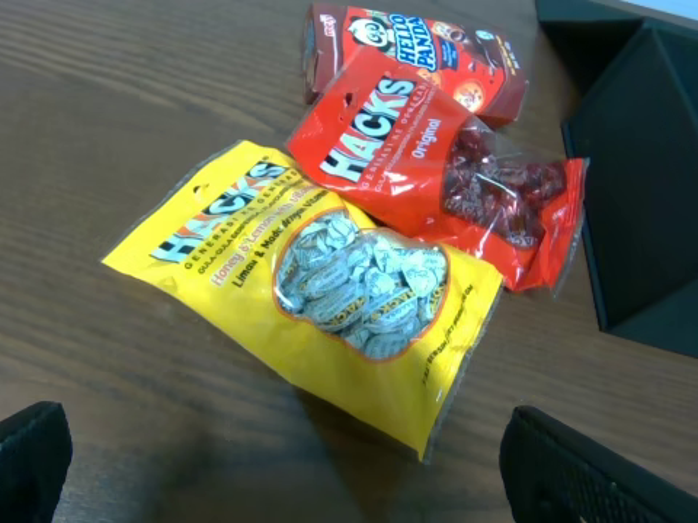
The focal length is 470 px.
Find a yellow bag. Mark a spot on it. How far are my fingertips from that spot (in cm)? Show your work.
Where the fingertips would meet: pixel (278, 429), depth ~ 9.5 cm
Yellow bag: pixel (355, 305), depth ~ 18.8 cm
Forward = object depth - fingertip depth = 18.8 - 9.5 = 9.3 cm
Right of the fingertips ~ 3.0 cm
Down from the fingertips ~ -1.6 cm
Straight-line distance = sqrt(forward**2 + right**2 + down**2) = sqrt(9.3**2 + 3.0**2 + (-1.6)**2) = 9.9 cm
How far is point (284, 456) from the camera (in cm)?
18.9
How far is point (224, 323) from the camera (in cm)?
20.3
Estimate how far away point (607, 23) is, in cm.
33.6
